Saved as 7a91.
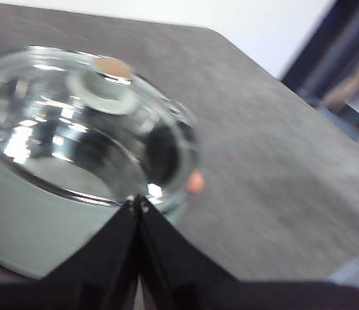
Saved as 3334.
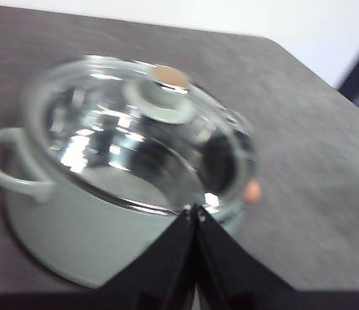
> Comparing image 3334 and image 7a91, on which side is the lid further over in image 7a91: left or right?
left
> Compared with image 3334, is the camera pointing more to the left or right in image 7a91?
right
